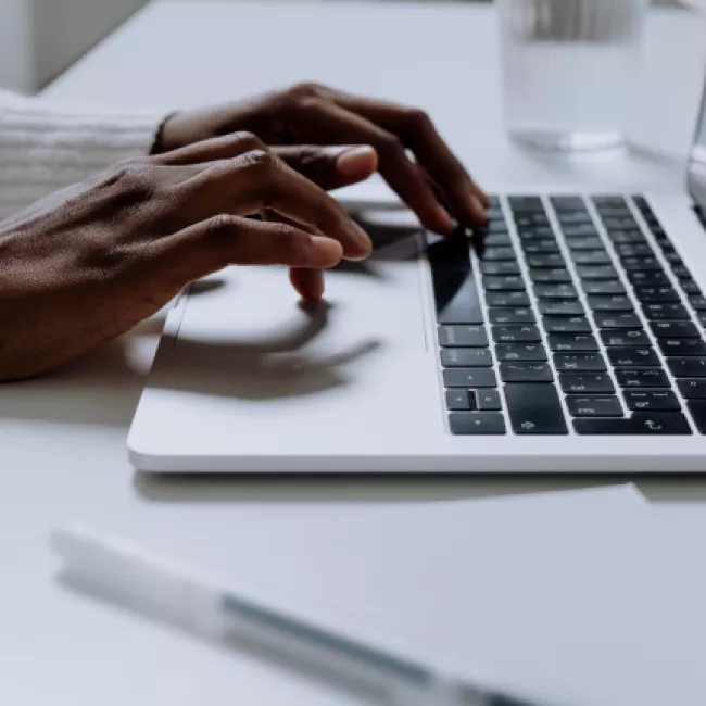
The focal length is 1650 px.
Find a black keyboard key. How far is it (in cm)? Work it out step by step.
Location: (637, 425)
Edges: (574, 427), (688, 423)
Size in the image = √((688 − 574)² + (427 − 423)²) = 114 px
Actual size ≈ 3.4 cm
Depth = focal length × actual size ÷ size in the image = 1650 × 3.4 ÷ 114 = 49.2 cm
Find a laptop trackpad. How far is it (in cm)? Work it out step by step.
Location: (305, 337)
Edges: (168, 358), (423, 304)
Size in the image = √((423 − 168)² + (358 − 304)²) = 261 px
Actual size ≈ 8.7 cm
Depth = focal length × actual size ÷ size in the image = 1650 × 8.7 ÷ 261 = 55.0 cm
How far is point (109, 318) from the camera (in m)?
0.536
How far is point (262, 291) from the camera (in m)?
0.585
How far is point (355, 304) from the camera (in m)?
0.578
